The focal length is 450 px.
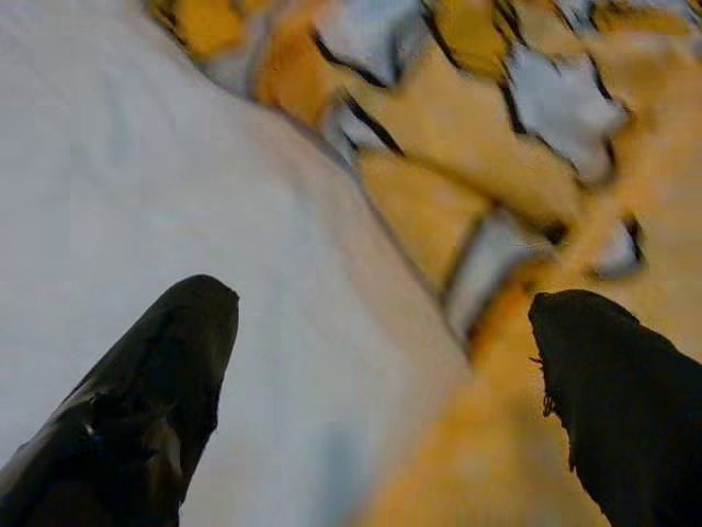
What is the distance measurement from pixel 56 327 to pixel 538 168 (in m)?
0.263

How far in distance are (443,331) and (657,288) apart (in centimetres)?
10.0

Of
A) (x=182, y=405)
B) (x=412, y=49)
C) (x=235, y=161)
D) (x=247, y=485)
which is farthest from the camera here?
(x=235, y=161)

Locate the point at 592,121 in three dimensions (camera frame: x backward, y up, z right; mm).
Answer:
(-288, 89, 156)

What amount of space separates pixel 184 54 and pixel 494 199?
313 mm

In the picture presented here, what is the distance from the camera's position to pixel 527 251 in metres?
0.223

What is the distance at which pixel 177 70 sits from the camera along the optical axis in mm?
384

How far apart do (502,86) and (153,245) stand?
0.724ft

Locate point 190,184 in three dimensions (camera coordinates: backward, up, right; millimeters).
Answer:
(-302, 50, -108)

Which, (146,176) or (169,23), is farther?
(169,23)

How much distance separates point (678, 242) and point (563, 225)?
0.157 feet

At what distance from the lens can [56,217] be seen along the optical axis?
27.9cm

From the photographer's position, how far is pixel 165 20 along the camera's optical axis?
15.65 inches

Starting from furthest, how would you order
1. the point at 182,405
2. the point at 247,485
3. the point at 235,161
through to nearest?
the point at 235,161
the point at 247,485
the point at 182,405

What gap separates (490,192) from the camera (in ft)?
0.760

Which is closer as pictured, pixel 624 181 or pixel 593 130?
pixel 624 181

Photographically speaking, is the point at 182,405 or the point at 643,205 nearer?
the point at 182,405

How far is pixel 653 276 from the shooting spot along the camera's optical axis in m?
0.194

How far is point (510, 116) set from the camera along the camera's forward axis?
0.766ft

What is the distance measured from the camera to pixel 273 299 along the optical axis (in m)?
0.252

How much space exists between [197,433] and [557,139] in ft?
0.787

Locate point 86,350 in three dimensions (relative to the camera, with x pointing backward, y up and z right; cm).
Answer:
(-22.9, -4.6, -13.5)

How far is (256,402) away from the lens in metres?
0.218
